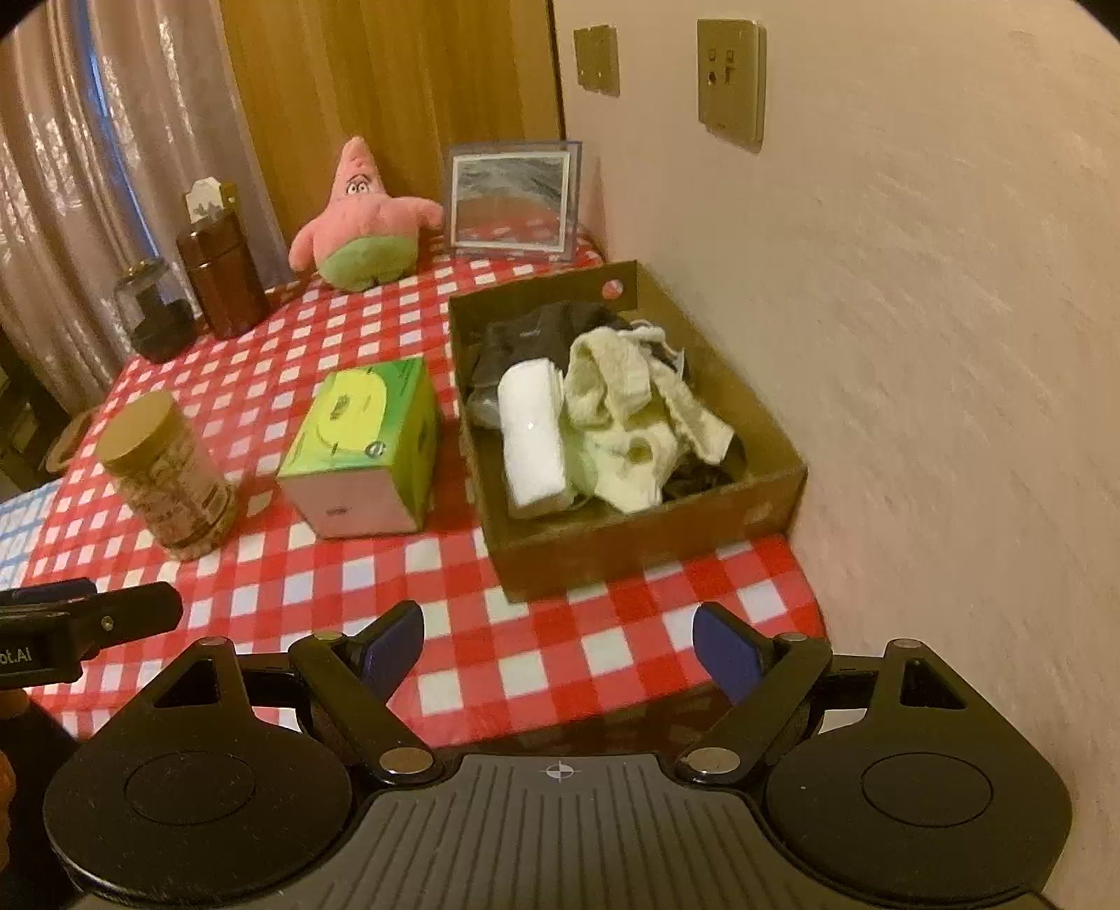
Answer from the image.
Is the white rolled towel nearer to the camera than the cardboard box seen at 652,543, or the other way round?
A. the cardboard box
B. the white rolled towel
A
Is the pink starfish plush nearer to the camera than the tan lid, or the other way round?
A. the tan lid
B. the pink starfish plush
A
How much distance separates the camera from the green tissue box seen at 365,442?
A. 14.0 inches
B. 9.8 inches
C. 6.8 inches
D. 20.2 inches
A
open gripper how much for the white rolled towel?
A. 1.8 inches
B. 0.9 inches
A
